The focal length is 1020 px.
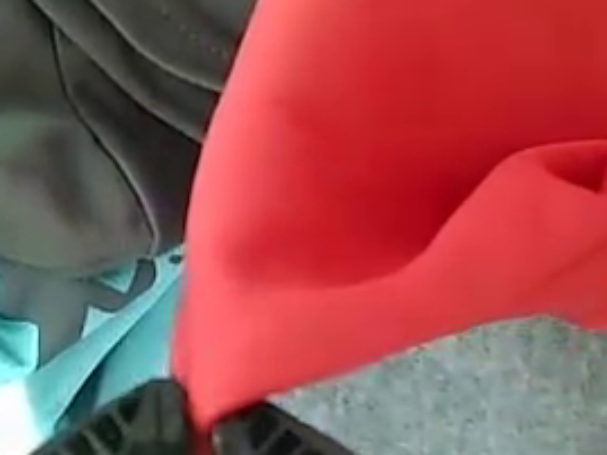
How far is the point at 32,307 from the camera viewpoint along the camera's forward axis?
7.45 inches

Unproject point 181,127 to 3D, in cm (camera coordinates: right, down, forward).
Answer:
(-2.5, -2.0, 20.5)

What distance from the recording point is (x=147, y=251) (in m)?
0.19

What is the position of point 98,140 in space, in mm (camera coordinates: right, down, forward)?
(-39, -16, 191)

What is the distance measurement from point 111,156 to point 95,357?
0.153 ft

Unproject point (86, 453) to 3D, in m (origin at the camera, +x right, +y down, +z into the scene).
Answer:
(-0.024, 0.025, 0.112)

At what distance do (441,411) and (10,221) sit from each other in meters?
0.12

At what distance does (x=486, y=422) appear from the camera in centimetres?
24.2

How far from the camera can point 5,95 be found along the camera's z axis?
7.08 inches

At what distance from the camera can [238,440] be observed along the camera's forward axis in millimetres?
121

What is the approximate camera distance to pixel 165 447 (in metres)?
0.12

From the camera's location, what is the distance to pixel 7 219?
6.86 inches

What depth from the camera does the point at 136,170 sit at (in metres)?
0.19

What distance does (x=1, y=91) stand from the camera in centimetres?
17.9
